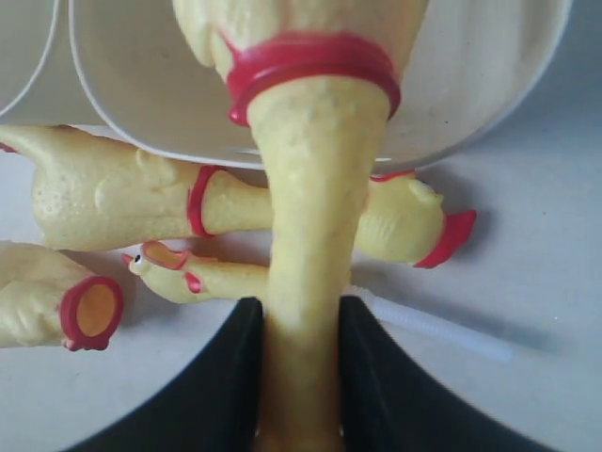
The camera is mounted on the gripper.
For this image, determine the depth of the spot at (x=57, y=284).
It's about 31.9 centimetres away.
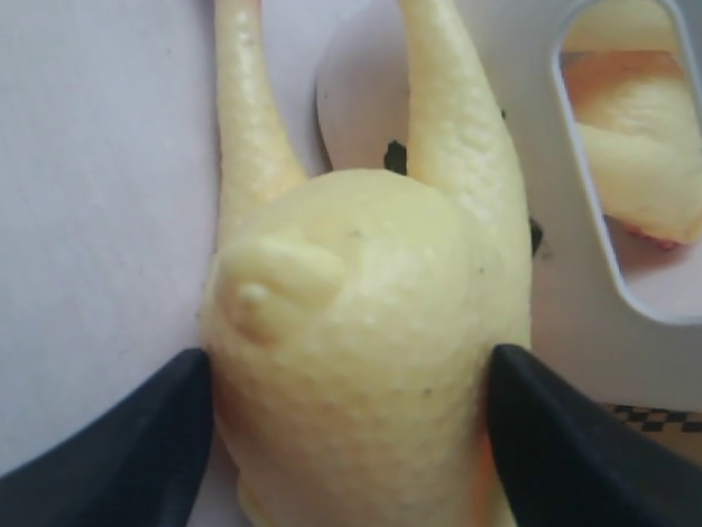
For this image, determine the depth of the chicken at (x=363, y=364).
It's about 9.6 centimetres away.
